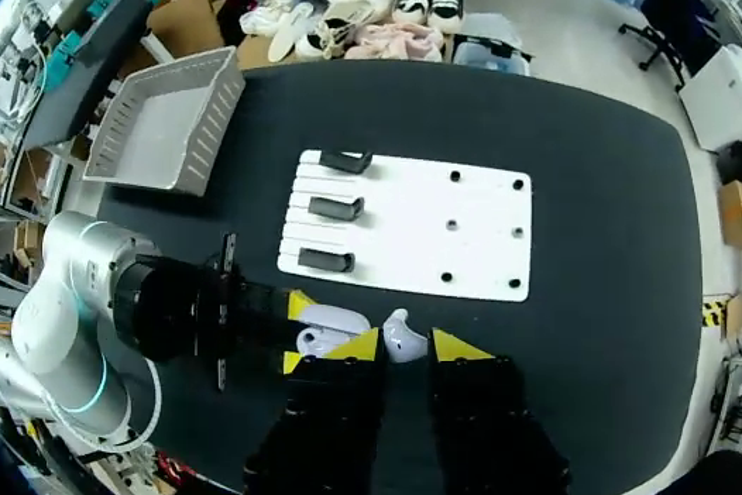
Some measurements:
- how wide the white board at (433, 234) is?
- 15.8 cm
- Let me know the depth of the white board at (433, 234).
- 34.1 cm
